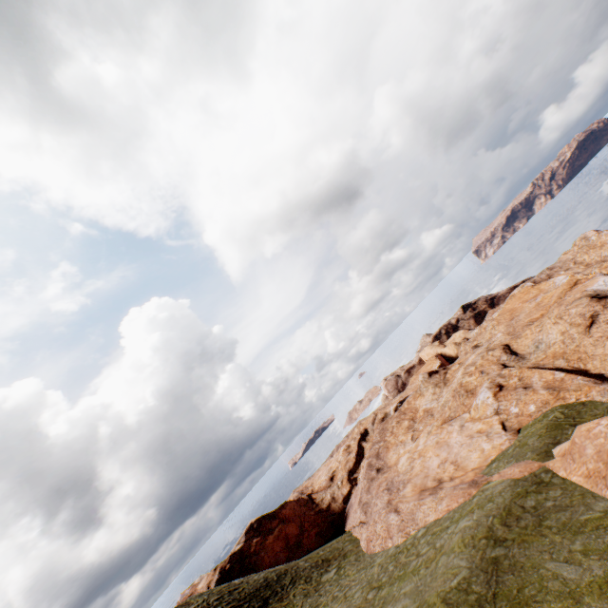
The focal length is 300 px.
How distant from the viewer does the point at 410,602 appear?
1297cm

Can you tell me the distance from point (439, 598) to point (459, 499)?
29.5 ft

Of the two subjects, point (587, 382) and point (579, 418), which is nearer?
point (579, 418)

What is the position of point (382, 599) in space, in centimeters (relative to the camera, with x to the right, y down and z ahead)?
(399, 1506, 1547)

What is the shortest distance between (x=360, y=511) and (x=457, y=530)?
18.5m

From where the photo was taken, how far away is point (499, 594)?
10.4m

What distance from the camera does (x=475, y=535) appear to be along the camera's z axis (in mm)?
13945

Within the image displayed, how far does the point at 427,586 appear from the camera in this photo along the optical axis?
13102mm

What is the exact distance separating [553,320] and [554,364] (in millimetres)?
4522

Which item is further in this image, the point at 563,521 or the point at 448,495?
the point at 448,495

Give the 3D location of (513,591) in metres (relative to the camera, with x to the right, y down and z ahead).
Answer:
(7.03, 9.64, 10.20)

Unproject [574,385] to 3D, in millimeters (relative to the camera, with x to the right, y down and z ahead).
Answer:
(19087, 5736, 21469)

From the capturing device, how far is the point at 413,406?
161ft

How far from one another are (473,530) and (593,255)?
5573 centimetres

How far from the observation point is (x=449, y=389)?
40656mm

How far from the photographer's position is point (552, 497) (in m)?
13.3

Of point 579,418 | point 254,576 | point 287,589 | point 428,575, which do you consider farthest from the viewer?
point 254,576

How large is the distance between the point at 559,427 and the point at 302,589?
22.6m

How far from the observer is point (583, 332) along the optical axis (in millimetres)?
24891

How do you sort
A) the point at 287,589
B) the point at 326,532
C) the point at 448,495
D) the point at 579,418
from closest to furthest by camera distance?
the point at 579,418
the point at 448,495
the point at 287,589
the point at 326,532

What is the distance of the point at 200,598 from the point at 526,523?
28.2 metres

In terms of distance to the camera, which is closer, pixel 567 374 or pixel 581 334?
pixel 567 374

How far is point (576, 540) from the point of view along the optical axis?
10.6 meters
